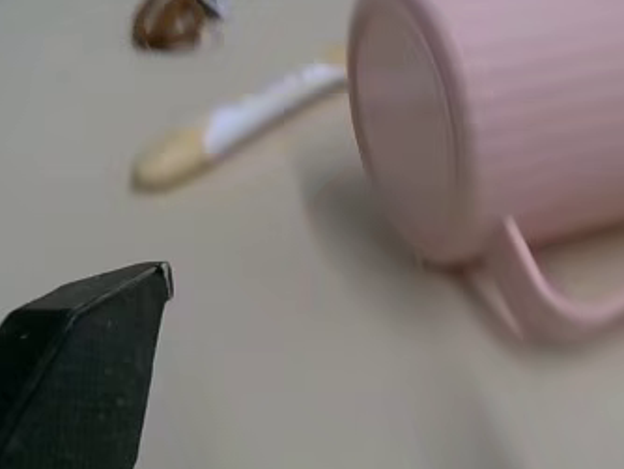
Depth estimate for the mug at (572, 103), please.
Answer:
16.3 centimeters.
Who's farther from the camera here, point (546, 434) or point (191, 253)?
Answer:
Point (191, 253).
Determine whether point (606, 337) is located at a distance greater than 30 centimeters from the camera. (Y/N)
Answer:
N.
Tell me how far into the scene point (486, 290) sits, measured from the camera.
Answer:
19.5 centimeters.
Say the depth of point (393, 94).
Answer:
18.8 centimeters.
